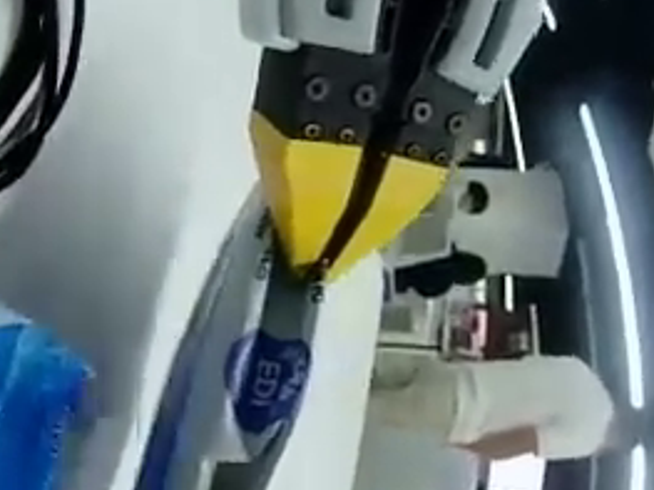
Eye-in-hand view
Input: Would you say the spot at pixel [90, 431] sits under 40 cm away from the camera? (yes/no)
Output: yes
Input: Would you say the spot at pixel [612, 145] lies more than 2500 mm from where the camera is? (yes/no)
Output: yes
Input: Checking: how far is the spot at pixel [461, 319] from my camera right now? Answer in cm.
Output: 393.4 cm
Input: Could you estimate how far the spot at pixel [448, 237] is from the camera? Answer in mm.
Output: 3124 mm
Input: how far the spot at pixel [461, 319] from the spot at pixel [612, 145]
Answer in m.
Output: 2.088 m
